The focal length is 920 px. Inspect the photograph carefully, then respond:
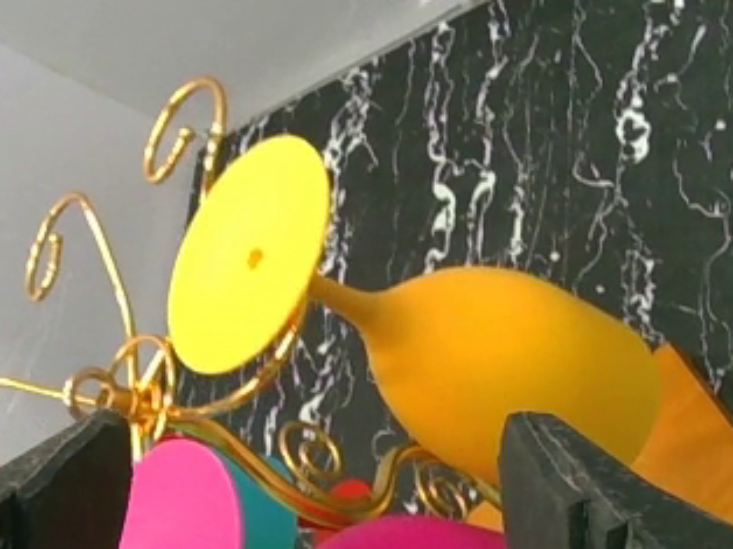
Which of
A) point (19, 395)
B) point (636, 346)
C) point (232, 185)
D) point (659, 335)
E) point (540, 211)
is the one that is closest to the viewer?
point (232, 185)

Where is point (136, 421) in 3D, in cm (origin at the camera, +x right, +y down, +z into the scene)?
(-8.6, 5.5, 34.1)

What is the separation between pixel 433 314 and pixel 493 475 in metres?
0.06

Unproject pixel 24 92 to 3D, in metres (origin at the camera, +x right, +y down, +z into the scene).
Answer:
(-0.357, -0.189, 0.966)

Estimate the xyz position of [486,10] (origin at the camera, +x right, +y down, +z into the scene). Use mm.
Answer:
(101, -220, 782)

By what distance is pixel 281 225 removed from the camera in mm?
268

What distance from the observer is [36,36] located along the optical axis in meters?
0.95

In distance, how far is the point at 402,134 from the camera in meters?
0.81

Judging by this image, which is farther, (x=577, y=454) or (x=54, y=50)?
(x=54, y=50)

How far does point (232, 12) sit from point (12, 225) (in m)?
0.30

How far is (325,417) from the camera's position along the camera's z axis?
754mm

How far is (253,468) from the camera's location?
0.37 metres

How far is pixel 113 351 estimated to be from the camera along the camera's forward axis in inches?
38.43

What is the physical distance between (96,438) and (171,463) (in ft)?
0.49

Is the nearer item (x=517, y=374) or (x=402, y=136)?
(x=517, y=374)

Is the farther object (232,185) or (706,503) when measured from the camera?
(706,503)

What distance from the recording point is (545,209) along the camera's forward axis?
658 mm

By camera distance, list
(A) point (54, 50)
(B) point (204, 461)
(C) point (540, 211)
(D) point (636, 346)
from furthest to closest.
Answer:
(A) point (54, 50), (C) point (540, 211), (D) point (636, 346), (B) point (204, 461)

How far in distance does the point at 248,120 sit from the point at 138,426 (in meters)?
0.71

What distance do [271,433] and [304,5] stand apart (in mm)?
397

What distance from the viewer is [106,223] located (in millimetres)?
1001

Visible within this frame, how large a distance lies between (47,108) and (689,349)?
0.72 meters

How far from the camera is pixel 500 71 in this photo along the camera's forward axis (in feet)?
2.44
